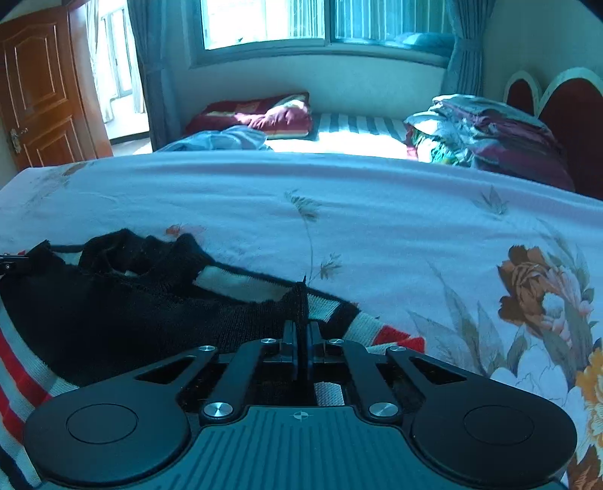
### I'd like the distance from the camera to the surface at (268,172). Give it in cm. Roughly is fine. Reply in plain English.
Its depth is about 35 centimeters.

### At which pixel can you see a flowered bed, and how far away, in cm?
(377,211), 28 centimeters

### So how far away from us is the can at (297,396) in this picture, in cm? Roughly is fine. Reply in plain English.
I can't find the can in this picture.

